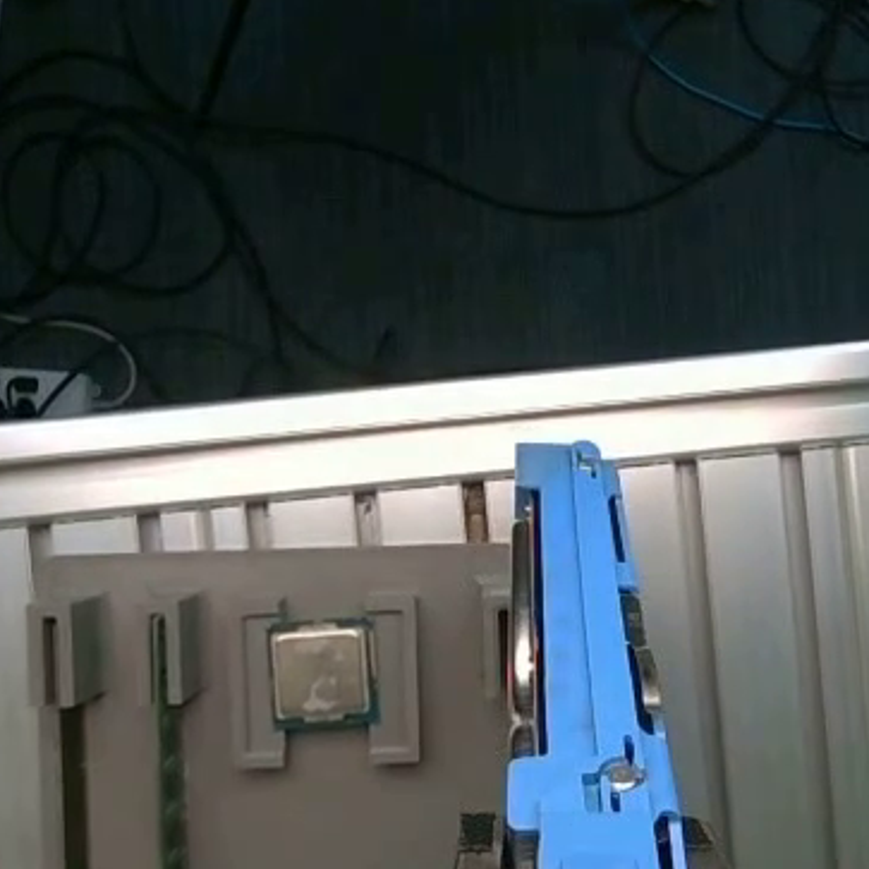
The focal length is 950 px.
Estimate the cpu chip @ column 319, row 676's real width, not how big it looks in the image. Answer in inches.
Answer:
1.4
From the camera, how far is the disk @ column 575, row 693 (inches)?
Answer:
6.1
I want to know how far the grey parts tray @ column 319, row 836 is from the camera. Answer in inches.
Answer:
13.4
